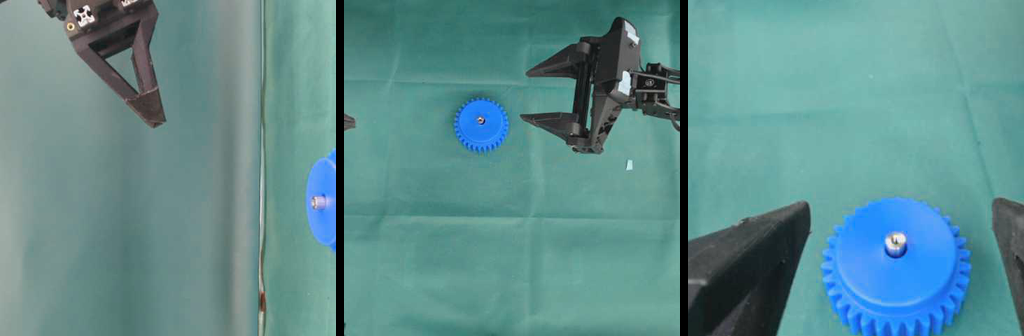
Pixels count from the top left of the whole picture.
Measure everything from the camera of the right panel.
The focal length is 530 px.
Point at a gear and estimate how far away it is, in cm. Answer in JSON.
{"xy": [895, 272], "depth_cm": 28.4}
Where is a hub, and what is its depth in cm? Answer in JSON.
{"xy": [895, 244], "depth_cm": 29.0}
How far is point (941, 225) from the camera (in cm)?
30.6
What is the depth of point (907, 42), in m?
0.455
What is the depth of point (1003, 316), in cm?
31.7
